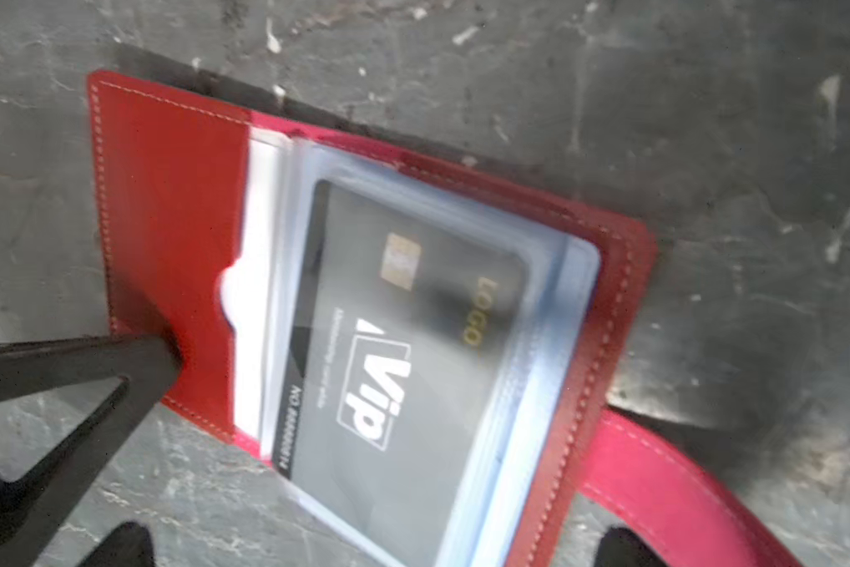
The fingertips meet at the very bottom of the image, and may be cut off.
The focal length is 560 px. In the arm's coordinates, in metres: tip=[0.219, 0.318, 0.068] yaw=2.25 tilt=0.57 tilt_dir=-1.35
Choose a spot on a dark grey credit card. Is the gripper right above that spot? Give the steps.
Dark grey credit card: pixel (407, 298)
Going straight down, the gripper lands at: (461, 424)
Error right in the image ≈ -0.014 m
Error up in the image ≈ 0.027 m
Image right, in the arm's axes = (cos(yaw), sin(yaw)) = (cos(2.25), sin(2.25)) = (-0.628, 0.778)
Image up, in the arm's axes = (-sin(yaw), cos(yaw)) = (-0.778, -0.628)
Move = error right × image right + error up × image up = -0.014 × (-0.628, 0.778) + 0.027 × (-0.778, -0.628) = (-0.012, -0.028) m
Goal = tip + move = (0.219, 0.318) + (-0.012, -0.028) = (0.207, 0.290) m
Length of the move = √((-0.012)² + (-0.028)²) = 0.030 m
Lined up (within 0.02 m)? 0.030 ≥ 0.02, so no
